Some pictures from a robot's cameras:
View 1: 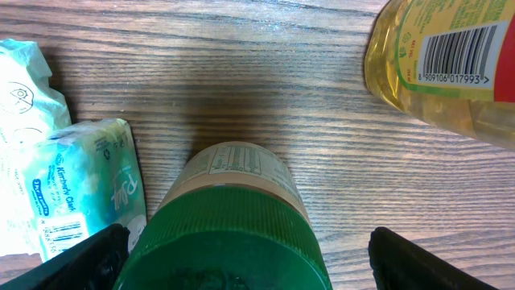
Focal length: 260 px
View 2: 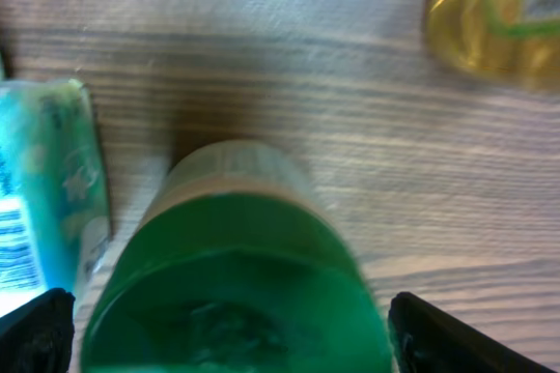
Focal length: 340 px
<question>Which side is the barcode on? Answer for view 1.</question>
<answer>right</answer>
